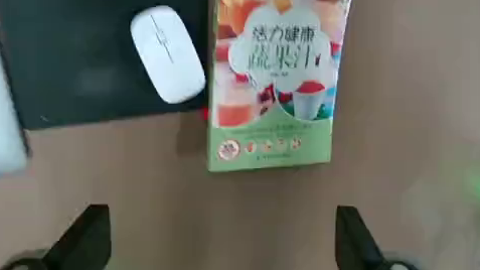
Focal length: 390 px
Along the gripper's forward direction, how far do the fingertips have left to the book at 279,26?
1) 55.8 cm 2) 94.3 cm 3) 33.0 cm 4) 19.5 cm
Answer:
3
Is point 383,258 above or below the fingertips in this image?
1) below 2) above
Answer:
1
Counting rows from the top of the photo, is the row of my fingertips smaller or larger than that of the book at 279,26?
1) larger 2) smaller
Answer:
1
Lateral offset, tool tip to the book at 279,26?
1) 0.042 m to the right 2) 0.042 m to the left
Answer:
1
